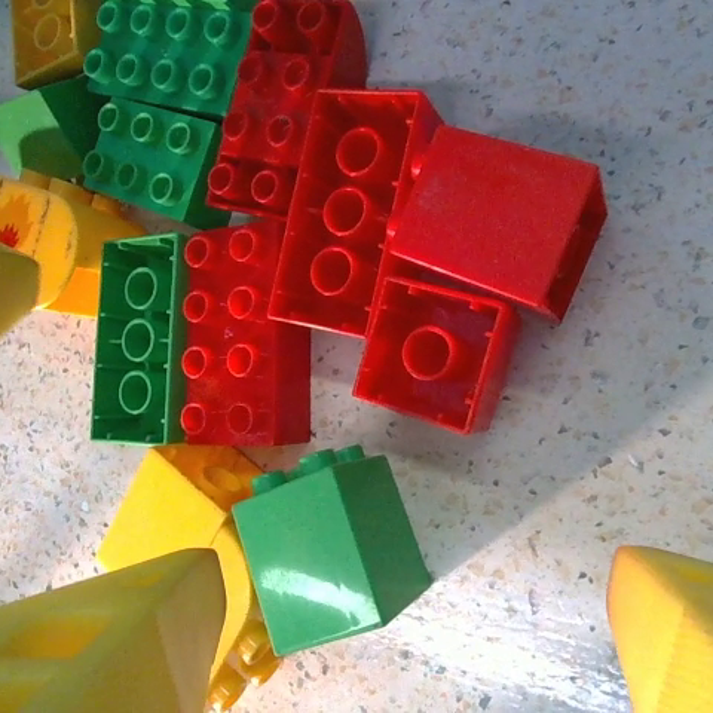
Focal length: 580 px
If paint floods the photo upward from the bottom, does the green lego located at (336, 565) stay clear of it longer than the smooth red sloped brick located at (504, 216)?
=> no
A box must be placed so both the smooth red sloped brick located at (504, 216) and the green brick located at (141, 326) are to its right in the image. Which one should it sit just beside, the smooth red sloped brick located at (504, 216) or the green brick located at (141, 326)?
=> the green brick
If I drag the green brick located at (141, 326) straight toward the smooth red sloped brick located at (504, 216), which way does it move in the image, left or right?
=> right
